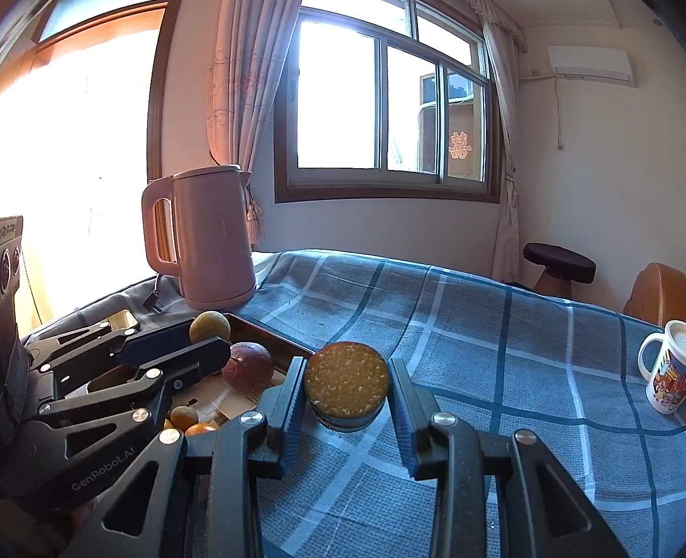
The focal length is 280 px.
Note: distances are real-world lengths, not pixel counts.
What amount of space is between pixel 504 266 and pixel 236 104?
2276mm

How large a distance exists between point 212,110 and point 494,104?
2.108 m

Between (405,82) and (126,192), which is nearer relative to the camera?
(126,192)

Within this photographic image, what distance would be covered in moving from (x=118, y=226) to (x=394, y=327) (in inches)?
45.81

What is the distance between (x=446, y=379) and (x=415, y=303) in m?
0.141

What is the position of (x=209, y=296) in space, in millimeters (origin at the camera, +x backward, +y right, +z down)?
(-418, -218, 27)

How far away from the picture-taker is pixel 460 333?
0.339 metres

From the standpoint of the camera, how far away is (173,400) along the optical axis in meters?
0.227

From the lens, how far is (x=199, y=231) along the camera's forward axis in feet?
1.285

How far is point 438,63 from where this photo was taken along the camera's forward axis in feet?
4.647

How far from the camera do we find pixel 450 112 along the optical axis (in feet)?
5.443

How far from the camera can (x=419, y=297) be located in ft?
1.301

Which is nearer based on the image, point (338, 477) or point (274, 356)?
point (338, 477)

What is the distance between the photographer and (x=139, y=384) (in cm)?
8.9

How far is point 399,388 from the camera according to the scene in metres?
0.094

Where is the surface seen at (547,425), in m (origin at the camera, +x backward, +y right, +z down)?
(-0.188, 0.200, 0.140)

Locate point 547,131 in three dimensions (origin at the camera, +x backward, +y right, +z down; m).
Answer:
(-1.658, 1.745, -1.301)

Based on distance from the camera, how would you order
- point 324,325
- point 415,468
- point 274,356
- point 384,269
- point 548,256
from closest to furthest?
point 415,468, point 274,356, point 324,325, point 384,269, point 548,256

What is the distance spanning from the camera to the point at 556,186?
5.709 feet

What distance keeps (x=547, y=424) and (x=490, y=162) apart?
7.440 feet

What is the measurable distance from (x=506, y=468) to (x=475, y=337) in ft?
0.990

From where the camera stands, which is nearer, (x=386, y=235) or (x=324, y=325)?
(x=324, y=325)

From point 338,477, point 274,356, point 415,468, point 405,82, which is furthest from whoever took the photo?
point 405,82
